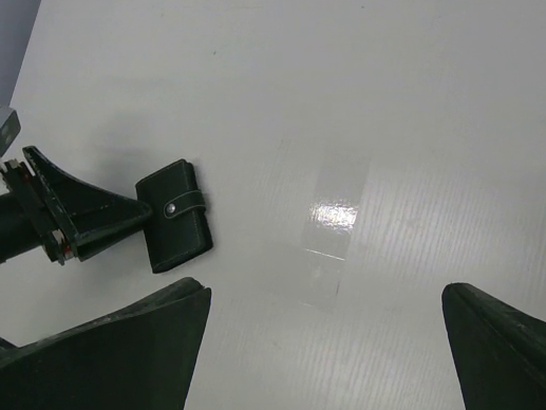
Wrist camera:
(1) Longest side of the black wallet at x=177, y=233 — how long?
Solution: 103 millimeters
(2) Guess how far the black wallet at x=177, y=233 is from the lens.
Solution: 414 millimeters
